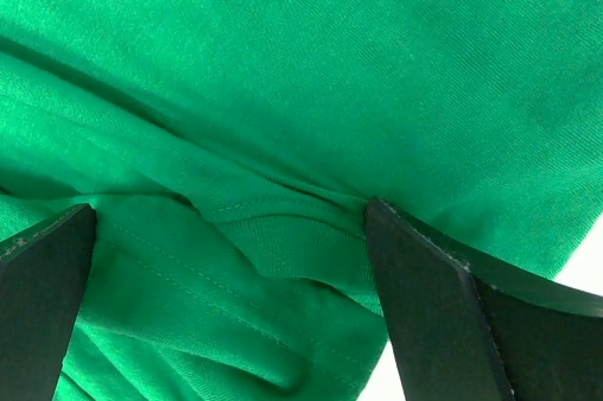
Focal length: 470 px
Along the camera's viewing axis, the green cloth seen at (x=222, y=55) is 12.9 centimetres out.
